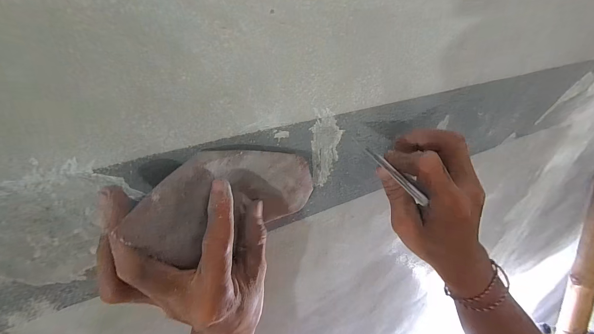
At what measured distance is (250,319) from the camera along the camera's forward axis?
7.89 inches

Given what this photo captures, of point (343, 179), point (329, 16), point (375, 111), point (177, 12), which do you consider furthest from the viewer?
point (343, 179)

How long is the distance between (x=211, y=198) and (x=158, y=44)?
9.4 cm

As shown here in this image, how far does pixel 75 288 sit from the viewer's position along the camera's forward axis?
0.186 metres

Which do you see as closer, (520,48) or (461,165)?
(461,165)

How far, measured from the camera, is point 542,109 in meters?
0.364

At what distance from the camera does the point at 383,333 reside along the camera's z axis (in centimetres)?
55.1

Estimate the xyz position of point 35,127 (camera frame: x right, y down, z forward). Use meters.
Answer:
(-0.129, -0.019, 0.131)

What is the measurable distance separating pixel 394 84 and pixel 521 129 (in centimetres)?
26.8

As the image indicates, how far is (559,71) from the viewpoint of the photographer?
1.083 feet

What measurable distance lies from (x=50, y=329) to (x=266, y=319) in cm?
18.8

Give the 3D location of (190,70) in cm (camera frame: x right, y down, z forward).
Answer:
(-6.0, -5.5, 15.0)

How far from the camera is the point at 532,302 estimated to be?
1465mm

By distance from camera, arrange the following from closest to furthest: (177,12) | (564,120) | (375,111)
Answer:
(177,12), (375,111), (564,120)

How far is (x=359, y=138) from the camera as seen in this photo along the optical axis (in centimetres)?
23.7

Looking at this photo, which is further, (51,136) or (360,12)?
(360,12)

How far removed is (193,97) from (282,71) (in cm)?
5.9

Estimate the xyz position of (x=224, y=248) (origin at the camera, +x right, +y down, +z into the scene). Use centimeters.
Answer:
(-4.5, 5.1, 16.6)

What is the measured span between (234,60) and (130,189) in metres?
0.103

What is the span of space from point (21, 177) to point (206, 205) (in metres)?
0.094

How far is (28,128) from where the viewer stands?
0.426 ft

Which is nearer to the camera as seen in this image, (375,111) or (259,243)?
(259,243)

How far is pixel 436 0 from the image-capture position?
0.664 ft
